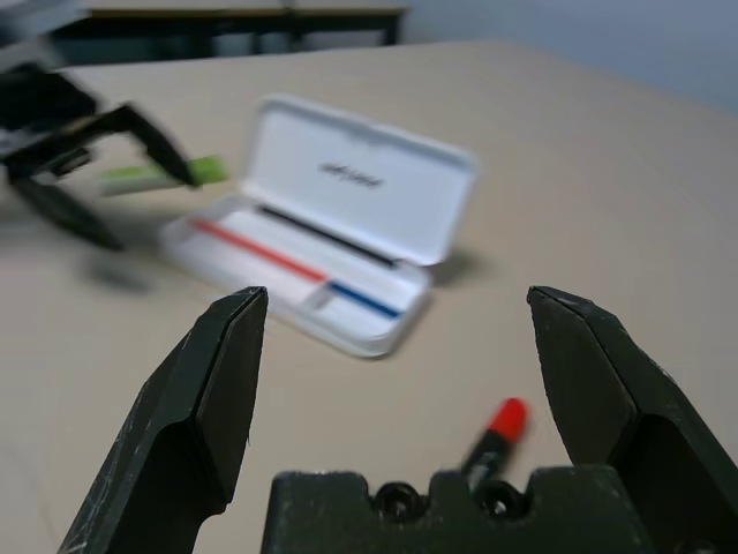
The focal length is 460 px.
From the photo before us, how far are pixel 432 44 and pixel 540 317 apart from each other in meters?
1.05

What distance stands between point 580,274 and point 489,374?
0.15m

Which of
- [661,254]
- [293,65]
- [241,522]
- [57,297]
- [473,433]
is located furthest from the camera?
[293,65]

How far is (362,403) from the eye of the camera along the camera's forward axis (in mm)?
253

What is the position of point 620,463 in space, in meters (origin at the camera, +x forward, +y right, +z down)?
(0.080, 0.046, 0.034)

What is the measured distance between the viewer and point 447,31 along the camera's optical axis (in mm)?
1484

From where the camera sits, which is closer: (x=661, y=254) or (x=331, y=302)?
(x=331, y=302)

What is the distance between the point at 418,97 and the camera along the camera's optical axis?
2.279ft

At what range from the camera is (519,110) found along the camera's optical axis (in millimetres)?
699

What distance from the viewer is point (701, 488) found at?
0.215 feet

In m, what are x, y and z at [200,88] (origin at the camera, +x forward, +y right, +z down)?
(0.632, -0.226, -0.262)

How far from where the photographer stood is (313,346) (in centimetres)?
28.1

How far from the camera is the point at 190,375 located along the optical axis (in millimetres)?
84

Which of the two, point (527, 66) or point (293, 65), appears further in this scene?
point (527, 66)

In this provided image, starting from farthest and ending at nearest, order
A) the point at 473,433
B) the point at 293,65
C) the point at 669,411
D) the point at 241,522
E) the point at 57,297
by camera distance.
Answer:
1. the point at 293,65
2. the point at 57,297
3. the point at 473,433
4. the point at 241,522
5. the point at 669,411

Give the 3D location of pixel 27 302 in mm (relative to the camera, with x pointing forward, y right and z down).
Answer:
(285, -212, 17)

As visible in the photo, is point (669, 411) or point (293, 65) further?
point (293, 65)

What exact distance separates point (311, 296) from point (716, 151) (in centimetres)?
66.8

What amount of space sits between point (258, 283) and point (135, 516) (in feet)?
0.82

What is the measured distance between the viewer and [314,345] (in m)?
0.28

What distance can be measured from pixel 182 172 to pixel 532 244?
0.29m

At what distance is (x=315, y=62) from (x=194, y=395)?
820mm

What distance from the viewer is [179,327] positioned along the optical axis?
0.919 feet
